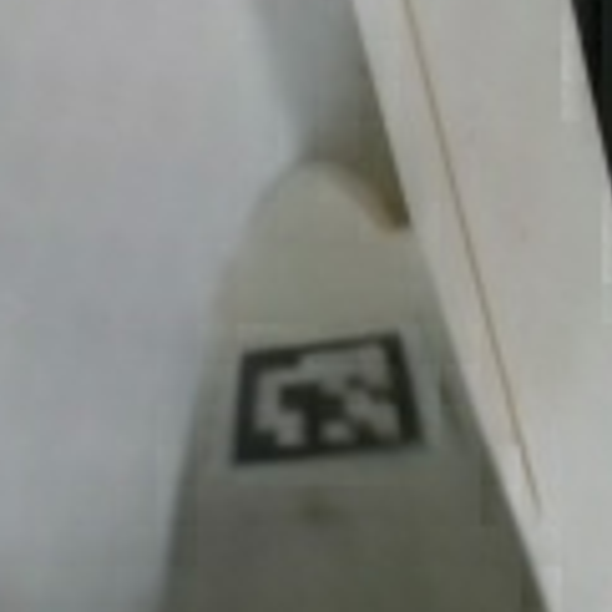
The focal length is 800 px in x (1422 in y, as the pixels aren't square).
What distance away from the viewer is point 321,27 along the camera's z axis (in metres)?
0.142

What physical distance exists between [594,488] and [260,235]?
6.1 cm

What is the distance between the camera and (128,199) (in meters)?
0.147

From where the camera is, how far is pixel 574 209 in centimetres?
12.3

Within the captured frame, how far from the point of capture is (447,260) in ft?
0.405

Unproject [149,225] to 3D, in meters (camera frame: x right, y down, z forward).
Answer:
(-0.029, -0.009, 0.148)

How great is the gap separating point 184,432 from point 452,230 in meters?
0.060

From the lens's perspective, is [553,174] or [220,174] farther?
[220,174]

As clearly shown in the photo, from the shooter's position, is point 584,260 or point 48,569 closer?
point 584,260

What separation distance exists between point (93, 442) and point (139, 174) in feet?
0.105

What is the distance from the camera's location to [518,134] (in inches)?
4.75

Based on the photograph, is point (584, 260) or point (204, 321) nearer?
point (584, 260)

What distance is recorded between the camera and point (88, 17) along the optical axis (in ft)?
0.464

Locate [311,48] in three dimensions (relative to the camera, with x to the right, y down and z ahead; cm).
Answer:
(0.1, -2.6, 14.3)

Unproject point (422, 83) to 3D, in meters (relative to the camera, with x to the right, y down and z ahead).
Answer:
(0.017, -0.019, 0.120)

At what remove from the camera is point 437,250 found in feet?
0.404

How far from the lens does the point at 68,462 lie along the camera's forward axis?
0.156m

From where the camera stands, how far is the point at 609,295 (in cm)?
12.6

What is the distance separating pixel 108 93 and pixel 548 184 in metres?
0.076

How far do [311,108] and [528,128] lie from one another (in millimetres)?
41

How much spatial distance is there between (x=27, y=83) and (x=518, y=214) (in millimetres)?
86
